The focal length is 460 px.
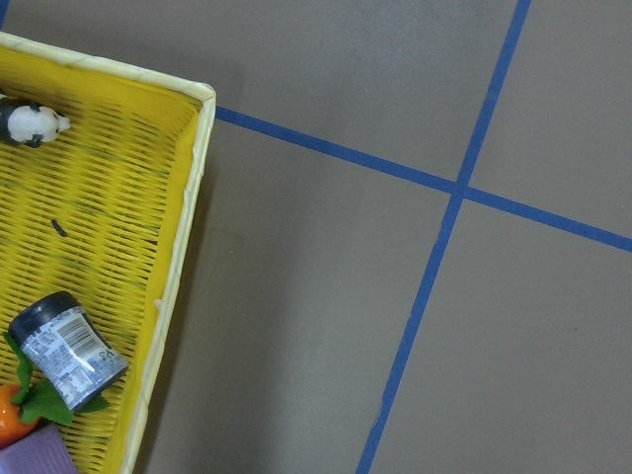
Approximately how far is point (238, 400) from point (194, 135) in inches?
8.49

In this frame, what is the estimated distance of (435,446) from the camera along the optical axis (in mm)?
375

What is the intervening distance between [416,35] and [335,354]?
0.873 ft

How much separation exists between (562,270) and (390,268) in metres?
0.139

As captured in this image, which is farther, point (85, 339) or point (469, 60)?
point (469, 60)

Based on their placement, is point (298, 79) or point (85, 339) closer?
point (85, 339)

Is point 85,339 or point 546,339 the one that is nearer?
point 85,339

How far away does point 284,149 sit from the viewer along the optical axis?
0.368 m

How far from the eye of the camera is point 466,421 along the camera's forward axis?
37.4 cm

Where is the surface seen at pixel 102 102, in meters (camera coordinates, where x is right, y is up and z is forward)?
(-0.163, 0.102, 0.347)

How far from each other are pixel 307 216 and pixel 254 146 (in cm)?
7.1

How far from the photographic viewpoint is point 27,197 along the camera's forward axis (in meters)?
0.364

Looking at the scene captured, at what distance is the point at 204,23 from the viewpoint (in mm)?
365

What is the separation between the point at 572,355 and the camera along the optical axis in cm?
37.2

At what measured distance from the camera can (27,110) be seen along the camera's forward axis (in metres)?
0.326

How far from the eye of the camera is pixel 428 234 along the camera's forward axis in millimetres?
370

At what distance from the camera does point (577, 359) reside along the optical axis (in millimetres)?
372

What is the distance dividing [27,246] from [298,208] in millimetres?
220

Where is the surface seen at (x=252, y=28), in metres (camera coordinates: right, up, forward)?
(-0.051, 0.166, 0.365)

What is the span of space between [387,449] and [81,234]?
30.4cm

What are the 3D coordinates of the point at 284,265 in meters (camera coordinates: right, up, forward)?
(-0.025, -0.024, 0.371)
